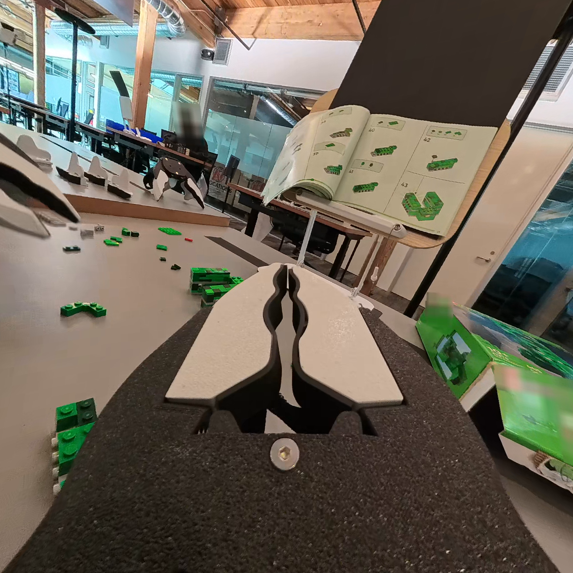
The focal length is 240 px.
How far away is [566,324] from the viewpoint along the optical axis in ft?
8.37

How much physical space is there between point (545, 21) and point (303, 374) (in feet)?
2.05

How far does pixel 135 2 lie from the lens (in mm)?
4325

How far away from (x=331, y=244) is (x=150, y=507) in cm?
266.1

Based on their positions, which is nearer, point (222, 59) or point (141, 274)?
point (141, 274)

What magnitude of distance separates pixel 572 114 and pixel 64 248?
423.9 centimetres

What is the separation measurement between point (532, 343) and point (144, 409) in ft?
1.64

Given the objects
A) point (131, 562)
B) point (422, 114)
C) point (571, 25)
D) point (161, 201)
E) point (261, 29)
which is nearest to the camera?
point (131, 562)

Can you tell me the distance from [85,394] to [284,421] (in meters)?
0.14

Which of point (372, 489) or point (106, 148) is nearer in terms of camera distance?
point (372, 489)

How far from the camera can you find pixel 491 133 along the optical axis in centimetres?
36.2

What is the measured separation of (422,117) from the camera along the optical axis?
40.4cm

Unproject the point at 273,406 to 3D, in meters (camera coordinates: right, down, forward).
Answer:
(-0.010, 0.097, 0.200)

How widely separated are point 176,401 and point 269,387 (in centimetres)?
2.4

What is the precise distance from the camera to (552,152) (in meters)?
2.64

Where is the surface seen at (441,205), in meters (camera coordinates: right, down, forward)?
(0.238, -0.125, 0.374)

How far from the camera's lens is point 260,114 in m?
4.57

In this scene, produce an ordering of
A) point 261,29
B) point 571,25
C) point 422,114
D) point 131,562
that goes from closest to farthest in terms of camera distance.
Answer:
point 131,562, point 422,114, point 571,25, point 261,29

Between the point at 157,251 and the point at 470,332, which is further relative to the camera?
the point at 157,251

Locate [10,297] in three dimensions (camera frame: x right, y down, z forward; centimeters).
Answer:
(-24.0, 1.0, 21.3)

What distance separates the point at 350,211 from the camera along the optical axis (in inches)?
16.37

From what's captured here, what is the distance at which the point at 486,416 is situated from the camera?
26.7cm

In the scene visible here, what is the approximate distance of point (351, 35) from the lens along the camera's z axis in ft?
11.24
